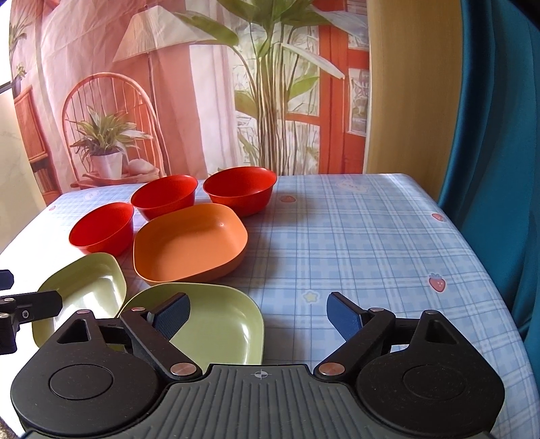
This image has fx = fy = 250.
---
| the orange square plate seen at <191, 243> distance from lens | 35.7 cm. |
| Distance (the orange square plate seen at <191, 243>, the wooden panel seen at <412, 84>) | 58.2 cm. |
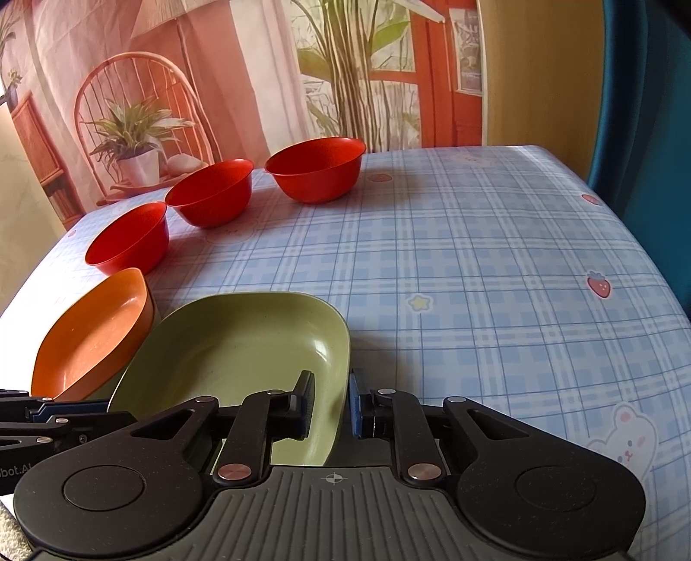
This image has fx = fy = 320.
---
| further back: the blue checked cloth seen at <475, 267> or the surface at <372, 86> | The surface at <372, 86>. |
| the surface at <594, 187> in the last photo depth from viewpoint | 44.4 cm. |
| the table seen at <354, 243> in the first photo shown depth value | 33.2 cm. |
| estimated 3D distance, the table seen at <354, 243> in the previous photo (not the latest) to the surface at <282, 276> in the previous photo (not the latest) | 11.6 cm. |
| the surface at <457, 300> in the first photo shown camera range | 22.6 cm. |
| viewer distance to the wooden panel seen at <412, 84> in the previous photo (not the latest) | 42.9 cm. |
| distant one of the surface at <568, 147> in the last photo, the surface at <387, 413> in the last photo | The surface at <568, 147> in the last photo. |
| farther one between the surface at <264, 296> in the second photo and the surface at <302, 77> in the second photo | The surface at <302, 77> in the second photo. |
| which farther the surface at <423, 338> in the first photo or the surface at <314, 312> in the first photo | The surface at <314, 312> in the first photo. |
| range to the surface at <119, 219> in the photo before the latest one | 39.5 cm. |
